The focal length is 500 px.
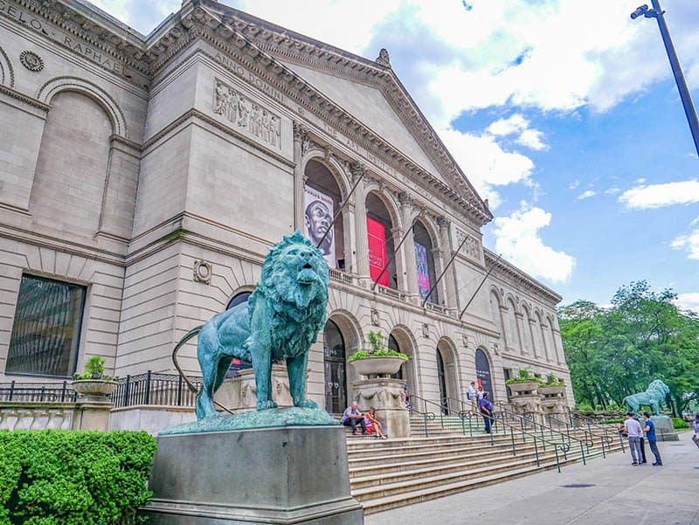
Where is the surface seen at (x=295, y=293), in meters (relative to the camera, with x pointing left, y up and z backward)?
(0.57, -0.32, -5.27)

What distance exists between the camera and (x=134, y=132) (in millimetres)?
20281

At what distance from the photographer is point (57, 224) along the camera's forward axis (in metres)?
17.0

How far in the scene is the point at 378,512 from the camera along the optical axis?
924cm

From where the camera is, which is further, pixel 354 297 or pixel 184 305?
pixel 354 297

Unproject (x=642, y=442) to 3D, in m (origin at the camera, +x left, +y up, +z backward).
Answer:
(-9.16, -5.62, -15.52)

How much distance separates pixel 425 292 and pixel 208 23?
1863 cm

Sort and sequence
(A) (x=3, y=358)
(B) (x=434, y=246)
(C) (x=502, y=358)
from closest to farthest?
(A) (x=3, y=358) < (B) (x=434, y=246) < (C) (x=502, y=358)

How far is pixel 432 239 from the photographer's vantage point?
32625mm

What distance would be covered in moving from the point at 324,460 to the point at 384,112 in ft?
94.7

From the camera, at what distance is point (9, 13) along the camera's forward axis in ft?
56.2

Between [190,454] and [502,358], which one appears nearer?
[190,454]

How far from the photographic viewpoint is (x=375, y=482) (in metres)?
10.6

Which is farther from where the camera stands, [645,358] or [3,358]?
[645,358]

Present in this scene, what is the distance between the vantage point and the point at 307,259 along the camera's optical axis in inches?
212

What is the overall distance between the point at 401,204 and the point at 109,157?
638 inches

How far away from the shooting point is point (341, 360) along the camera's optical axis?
23109mm

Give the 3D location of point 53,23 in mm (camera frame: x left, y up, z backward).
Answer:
(10863, 8793, -18250)

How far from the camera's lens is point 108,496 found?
17.2 feet

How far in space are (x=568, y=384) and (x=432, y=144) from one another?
32437 mm

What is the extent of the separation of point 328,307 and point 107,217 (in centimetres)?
932

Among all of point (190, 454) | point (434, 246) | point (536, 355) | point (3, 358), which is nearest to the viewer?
point (190, 454)

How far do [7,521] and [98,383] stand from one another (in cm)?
714
